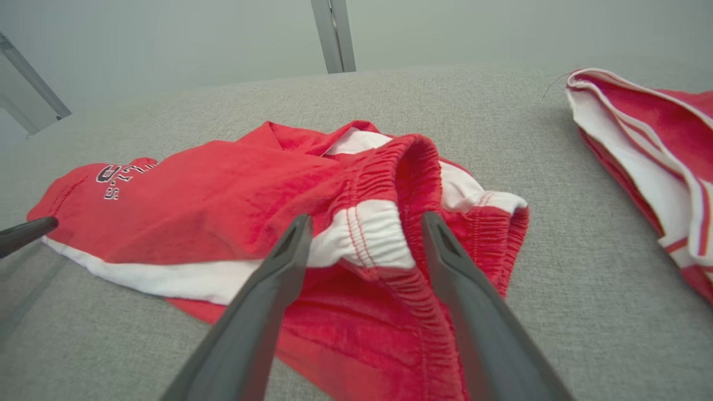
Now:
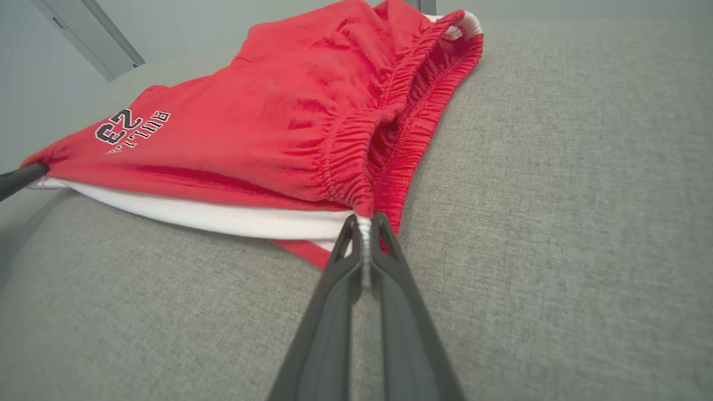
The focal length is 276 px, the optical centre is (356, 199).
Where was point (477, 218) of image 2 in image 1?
hidden
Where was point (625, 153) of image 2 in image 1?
[465, 119]
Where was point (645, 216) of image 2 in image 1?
[475, 142]
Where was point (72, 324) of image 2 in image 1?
[94, 275]
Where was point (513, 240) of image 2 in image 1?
hidden
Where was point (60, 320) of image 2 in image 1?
[78, 277]
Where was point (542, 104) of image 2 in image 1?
[423, 103]
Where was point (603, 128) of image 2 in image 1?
[454, 110]
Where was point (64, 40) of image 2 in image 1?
out of view
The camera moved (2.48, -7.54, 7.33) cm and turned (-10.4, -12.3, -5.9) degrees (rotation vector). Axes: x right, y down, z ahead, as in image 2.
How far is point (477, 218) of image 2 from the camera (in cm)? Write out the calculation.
In image 1: hidden, so can't triangulate
Depth by eye ≈ 12.4 cm
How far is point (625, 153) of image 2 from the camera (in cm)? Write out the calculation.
In image 1: (465, 119)
Lens distortion: too large to triangulate
Depth by eye ≈ 12.5 cm
